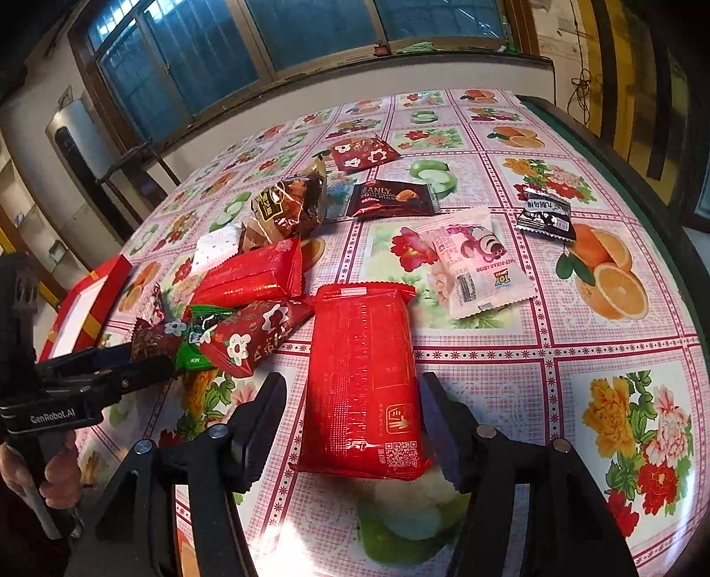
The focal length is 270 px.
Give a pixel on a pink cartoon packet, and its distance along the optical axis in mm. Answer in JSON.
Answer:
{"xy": [479, 262], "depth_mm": 133}

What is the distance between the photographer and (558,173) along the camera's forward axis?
194 millimetres

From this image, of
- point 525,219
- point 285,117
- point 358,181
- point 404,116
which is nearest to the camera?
point 525,219

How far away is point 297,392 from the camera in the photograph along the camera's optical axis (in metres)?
0.141

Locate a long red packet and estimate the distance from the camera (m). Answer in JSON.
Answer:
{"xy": [364, 377], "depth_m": 0.117}

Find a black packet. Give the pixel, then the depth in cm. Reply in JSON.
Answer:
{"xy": [546, 218], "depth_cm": 14.4}

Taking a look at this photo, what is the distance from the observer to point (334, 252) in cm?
20.2

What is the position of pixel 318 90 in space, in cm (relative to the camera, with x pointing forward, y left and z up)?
(98.9, 15.3, 102.4)

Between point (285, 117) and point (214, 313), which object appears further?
point (285, 117)

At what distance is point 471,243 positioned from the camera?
140 millimetres

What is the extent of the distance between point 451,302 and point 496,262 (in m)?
0.034

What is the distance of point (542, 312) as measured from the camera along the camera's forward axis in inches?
4.93

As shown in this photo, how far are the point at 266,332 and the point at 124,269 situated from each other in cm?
34.7

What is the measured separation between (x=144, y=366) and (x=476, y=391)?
0.617 ft

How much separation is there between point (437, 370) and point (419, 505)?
0.215 ft

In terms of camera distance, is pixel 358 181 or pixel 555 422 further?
pixel 358 181

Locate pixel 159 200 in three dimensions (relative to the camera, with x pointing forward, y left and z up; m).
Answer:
(1.169, 1.076, 0.595)

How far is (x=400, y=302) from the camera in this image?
0.141 m

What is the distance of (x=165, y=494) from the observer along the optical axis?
5.0 cm

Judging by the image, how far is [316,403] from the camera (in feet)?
0.380
